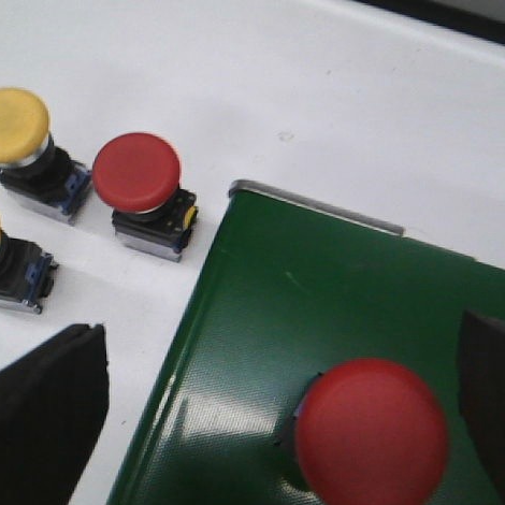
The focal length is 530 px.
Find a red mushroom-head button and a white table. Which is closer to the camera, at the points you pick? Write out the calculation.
Red mushroom-head button: pixel (371, 436), depth ≈ 12.3 cm
White table: pixel (369, 98), depth ≈ 33.9 cm
Depths: 12.3 < 33.9
Closer: red mushroom-head button
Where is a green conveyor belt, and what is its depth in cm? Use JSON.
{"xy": [292, 312], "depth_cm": 21.6}
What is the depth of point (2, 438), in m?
0.068
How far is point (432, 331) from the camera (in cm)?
21.6
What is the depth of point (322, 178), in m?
0.315
